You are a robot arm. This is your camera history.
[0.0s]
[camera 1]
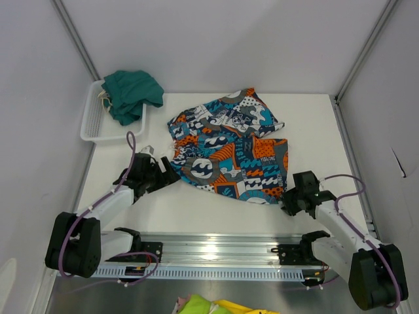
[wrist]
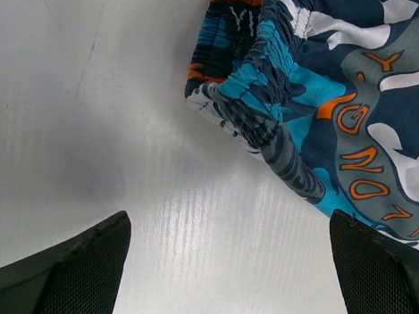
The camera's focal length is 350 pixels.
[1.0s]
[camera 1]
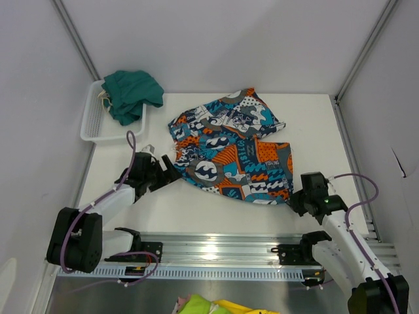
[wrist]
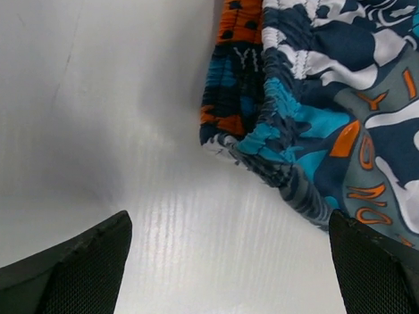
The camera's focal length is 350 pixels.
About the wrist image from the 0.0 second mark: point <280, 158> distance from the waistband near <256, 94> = 26 mm
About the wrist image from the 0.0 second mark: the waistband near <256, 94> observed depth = 114 mm
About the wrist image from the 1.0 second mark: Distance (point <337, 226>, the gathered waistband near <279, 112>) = 51 mm
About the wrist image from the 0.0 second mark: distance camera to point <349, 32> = 141 mm
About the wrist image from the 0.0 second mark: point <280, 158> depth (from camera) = 126 mm
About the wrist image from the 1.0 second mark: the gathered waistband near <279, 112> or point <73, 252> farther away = the gathered waistband near <279, 112>
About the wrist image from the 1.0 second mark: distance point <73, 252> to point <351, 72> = 141 mm
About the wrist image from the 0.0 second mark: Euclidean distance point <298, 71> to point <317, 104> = 19 mm
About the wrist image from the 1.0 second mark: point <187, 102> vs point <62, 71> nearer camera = point <62, 71>
